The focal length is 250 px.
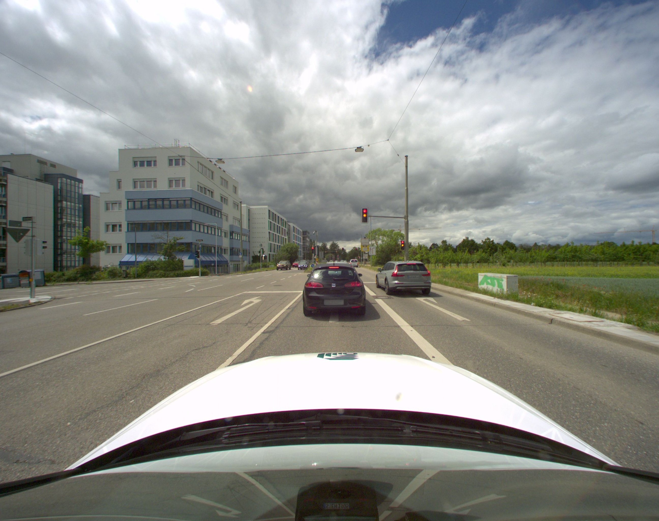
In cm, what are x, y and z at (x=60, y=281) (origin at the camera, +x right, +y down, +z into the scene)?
(-3445, 281, 3101)

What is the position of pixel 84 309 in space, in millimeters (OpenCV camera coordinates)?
(-9014, 1809, 8889)

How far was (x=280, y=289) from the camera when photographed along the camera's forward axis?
13.0 meters

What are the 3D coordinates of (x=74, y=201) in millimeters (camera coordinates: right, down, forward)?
(-53650, -11662, 51036)

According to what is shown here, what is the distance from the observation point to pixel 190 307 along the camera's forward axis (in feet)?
28.0

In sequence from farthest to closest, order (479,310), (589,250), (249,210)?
(249,210)
(589,250)
(479,310)

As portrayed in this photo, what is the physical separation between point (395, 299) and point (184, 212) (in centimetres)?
4214

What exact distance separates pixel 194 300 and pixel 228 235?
48.6 m

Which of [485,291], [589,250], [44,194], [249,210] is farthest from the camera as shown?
[249,210]

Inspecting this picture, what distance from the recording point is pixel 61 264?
160 ft

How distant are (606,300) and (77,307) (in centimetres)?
2323

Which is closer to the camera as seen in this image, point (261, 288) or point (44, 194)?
point (261, 288)

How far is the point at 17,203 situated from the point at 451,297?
67.9 m

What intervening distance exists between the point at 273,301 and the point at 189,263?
28.3 metres

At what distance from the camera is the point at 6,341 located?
5.15 m

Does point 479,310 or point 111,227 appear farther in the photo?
point 111,227

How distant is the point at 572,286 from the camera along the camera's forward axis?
13.8 m

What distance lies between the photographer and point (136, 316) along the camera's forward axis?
7174 mm

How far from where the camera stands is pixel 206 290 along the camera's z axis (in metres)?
14.2

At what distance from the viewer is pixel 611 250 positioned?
185 feet

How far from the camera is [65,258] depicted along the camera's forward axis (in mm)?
52117

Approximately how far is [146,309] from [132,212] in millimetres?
43306

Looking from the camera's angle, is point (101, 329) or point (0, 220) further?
point (0, 220)
